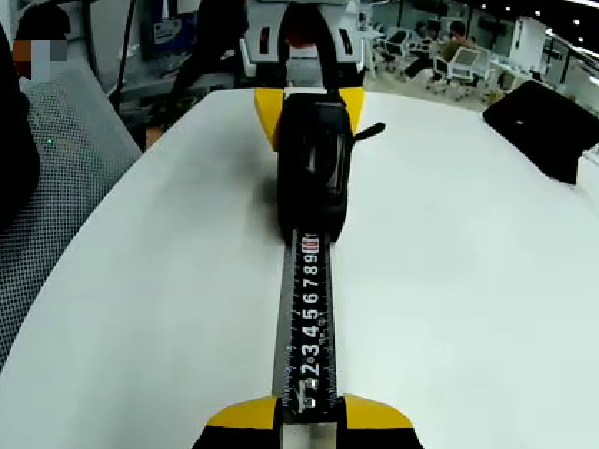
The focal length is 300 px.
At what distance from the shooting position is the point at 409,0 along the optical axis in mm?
3843

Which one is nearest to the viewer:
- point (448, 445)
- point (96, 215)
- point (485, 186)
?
point (448, 445)

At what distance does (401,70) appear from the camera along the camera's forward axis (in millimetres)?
3770

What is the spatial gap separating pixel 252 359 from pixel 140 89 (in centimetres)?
126.3

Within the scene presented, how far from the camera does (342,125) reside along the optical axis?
0.569 ft

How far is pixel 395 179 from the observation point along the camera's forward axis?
10.88 inches

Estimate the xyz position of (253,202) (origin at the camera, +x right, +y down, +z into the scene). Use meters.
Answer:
(-0.037, -0.018, 0.242)

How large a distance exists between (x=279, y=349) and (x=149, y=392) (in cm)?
7.2

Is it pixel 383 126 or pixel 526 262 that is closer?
pixel 526 262

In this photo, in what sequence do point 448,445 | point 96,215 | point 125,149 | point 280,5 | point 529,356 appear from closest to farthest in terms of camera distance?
1. point 448,445
2. point 529,356
3. point 280,5
4. point 96,215
5. point 125,149

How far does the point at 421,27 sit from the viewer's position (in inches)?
158.14

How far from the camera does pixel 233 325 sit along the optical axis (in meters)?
0.155

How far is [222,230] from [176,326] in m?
0.082

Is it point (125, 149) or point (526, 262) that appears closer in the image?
point (526, 262)

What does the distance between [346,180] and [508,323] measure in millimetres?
141

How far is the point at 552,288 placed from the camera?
0.174 metres

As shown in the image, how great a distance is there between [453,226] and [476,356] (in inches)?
4.59

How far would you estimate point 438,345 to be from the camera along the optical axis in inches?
5.70

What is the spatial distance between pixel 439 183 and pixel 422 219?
0.071 m

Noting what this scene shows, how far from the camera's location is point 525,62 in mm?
3438

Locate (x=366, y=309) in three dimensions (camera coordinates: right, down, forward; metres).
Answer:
(0.038, 0.048, 0.164)

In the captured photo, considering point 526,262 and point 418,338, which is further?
point 526,262

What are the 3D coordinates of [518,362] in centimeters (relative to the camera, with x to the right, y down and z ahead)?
(13.0, 7.9, 13.1)
